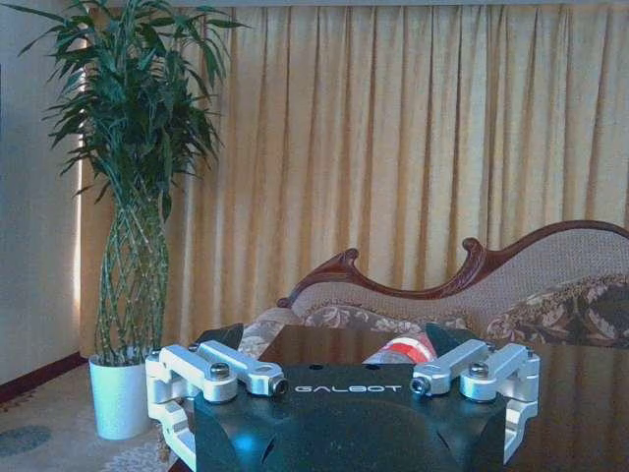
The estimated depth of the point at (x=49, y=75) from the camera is 223.1cm.
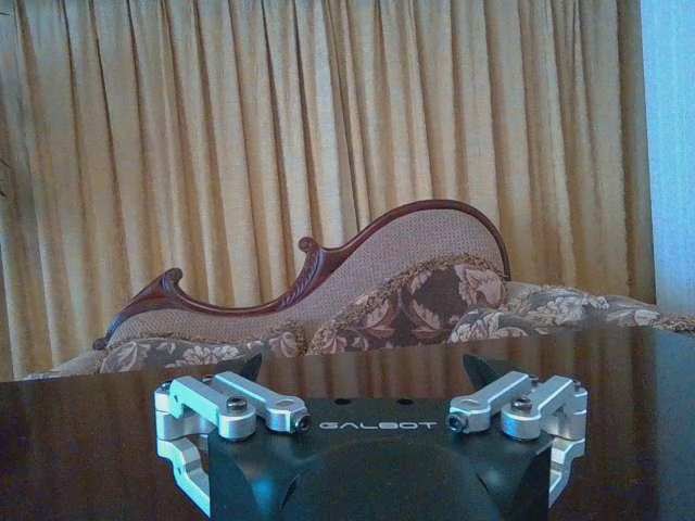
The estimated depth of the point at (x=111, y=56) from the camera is 217.5cm.
